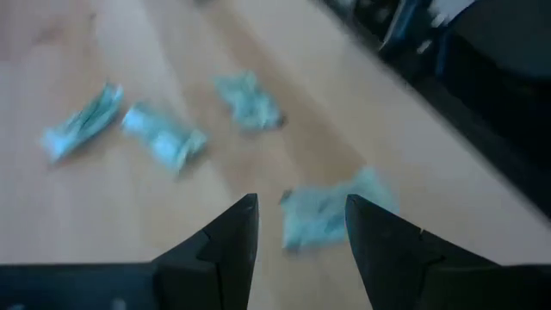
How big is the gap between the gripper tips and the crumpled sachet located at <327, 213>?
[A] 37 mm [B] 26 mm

[A]

